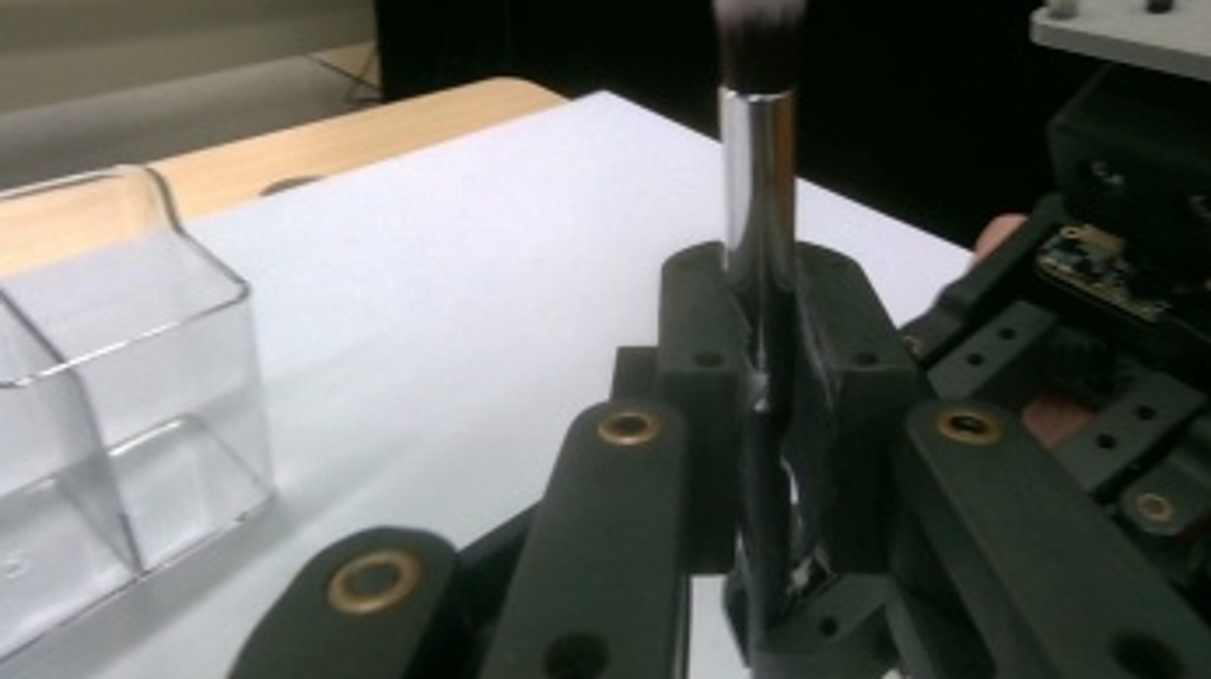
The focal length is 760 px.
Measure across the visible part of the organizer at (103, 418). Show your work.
Physical size ≈ 12.0 cm
Edges: (106, 173), (106, 596)
Size in the image = 596 - 173 = 423 px
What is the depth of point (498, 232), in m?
0.41
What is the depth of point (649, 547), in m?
0.06
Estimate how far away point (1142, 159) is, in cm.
13.3
